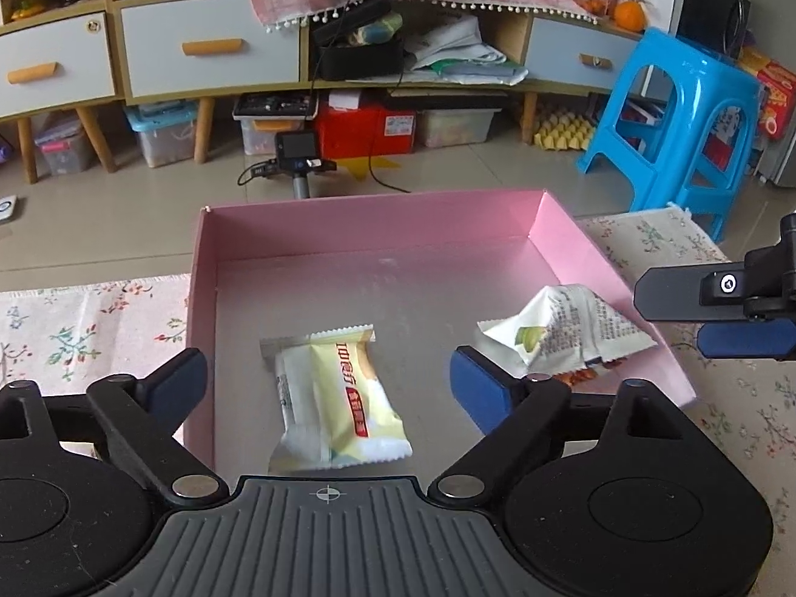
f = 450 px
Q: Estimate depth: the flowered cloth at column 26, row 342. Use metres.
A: 0.240 m
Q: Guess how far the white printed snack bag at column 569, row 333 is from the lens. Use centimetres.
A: 20.6 cm
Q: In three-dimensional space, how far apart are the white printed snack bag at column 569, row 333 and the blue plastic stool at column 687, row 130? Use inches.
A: 34.6 in
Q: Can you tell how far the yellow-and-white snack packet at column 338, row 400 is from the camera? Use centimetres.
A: 20.7 cm
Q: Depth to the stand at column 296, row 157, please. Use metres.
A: 0.824 m
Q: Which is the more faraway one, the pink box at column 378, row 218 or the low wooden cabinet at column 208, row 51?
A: The low wooden cabinet
